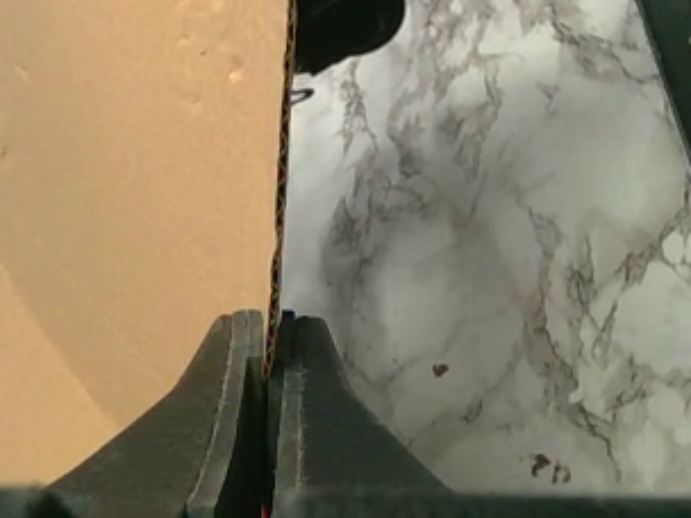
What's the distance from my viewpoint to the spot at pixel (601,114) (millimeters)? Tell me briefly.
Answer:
The z-distance from the camera to the spot at pixel (601,114) is 478 millimeters.
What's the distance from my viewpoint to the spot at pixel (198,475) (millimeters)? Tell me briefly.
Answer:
The z-distance from the camera to the spot at pixel (198,475) is 83 millimeters.
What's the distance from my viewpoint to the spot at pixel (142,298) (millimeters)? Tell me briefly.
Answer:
The z-distance from the camera to the spot at pixel (142,298) is 223 millimeters.
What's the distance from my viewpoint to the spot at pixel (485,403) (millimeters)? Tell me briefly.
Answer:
The z-distance from the camera to the spot at pixel (485,403) is 418 millimeters.
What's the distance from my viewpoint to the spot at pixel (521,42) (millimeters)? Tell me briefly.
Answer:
The z-distance from the camera to the spot at pixel (521,42) is 556 millimeters.
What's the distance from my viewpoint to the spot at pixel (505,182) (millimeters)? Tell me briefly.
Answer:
The z-distance from the camera to the spot at pixel (505,182) is 493 millimeters.
